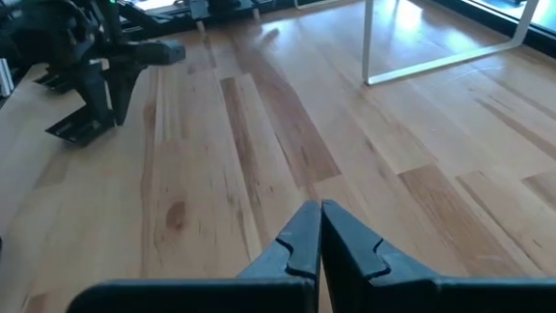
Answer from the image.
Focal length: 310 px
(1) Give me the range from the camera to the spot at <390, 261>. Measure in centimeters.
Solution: 6.3
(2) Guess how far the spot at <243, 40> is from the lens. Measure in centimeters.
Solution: 54.1
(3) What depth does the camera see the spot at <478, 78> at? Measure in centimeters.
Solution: 36.8
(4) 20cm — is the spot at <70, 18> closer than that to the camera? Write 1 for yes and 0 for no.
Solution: 0
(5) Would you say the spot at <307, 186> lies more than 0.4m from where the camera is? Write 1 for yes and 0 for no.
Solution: 0
